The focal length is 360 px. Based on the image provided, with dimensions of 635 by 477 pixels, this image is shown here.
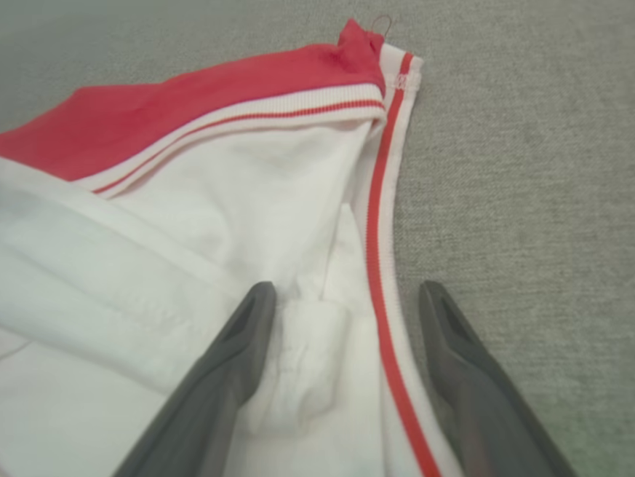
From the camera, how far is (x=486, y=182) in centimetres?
10.4

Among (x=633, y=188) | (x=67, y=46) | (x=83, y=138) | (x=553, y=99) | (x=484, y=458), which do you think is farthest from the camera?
(x=67, y=46)

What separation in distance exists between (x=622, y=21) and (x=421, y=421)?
0.546ft

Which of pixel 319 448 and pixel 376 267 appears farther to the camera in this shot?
pixel 376 267

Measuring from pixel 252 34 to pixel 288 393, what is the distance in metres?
0.182

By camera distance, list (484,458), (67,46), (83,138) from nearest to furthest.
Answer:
(484,458) < (83,138) < (67,46)

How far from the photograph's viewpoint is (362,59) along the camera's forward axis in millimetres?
126

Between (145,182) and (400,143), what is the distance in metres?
0.084

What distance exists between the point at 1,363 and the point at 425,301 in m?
0.122

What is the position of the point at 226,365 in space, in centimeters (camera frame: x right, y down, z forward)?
(-1.9, 2.7, 7.6)

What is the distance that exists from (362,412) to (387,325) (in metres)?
0.021

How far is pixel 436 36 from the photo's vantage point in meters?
0.152

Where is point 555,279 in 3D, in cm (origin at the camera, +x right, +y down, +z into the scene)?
(5.9, 1.0, 8.5)

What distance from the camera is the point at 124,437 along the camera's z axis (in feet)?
0.291

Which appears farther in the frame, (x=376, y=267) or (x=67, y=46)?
(x=67, y=46)

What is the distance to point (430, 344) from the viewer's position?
0.272 feet

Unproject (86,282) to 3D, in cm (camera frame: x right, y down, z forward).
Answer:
(-6.6, 1.2, 10.4)

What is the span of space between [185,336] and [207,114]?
7.2 cm

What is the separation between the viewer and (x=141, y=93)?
5.57 inches

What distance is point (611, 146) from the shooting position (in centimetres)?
10.1

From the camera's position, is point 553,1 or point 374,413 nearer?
point 374,413

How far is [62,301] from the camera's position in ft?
0.338

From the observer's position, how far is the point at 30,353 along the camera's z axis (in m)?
0.105
